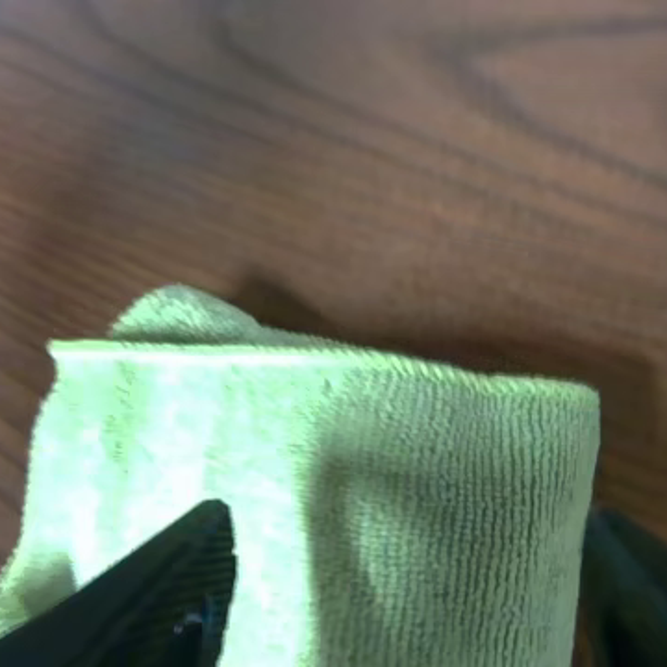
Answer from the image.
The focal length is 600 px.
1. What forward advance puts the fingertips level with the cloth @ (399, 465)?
0.024 m along the approach axis.
